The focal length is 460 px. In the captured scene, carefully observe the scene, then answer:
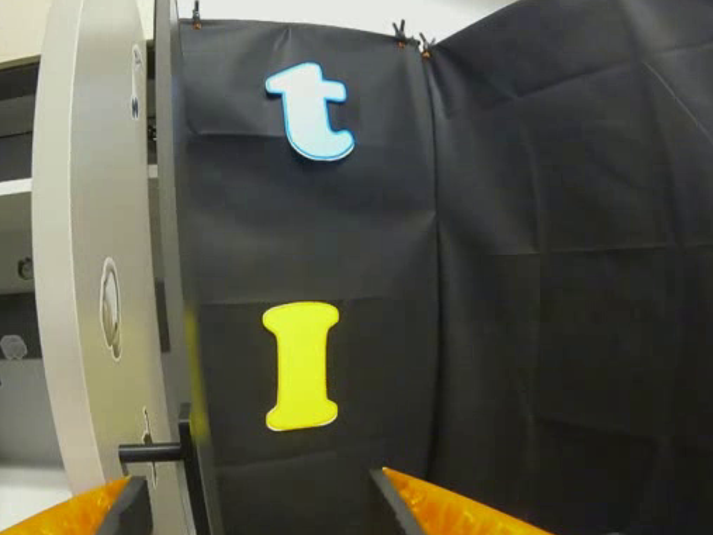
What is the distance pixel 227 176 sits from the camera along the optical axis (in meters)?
0.763

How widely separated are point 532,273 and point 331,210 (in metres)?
0.410

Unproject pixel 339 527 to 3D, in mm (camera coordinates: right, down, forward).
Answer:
(-2, 610, 801)

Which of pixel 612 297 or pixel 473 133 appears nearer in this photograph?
pixel 612 297

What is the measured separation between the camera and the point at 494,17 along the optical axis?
84.4 centimetres

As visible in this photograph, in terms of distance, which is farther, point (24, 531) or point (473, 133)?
point (473, 133)

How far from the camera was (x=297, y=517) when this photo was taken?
2.511 feet

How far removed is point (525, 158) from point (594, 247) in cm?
24.4

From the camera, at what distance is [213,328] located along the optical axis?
2.395ft

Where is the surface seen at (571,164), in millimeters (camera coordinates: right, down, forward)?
(400, -207, 735)

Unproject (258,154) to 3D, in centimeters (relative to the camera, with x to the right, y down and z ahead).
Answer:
(-17.4, -23.8, 79.1)

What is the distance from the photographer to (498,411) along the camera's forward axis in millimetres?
863

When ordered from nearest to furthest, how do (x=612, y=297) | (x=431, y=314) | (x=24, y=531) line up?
(x=24, y=531) → (x=612, y=297) → (x=431, y=314)

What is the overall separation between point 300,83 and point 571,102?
52.8cm

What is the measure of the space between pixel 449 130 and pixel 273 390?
75.6 centimetres

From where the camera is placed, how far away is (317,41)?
0.897 meters

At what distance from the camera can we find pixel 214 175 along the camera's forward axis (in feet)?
2.471

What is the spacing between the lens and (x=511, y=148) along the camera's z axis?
85.7 centimetres

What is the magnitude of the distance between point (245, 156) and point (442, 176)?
47.0 centimetres

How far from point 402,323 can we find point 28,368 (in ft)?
2.254

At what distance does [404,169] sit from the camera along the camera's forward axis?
94.5 centimetres

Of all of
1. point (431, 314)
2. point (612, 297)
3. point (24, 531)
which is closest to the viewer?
point (24, 531)

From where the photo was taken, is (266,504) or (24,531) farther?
(266,504)
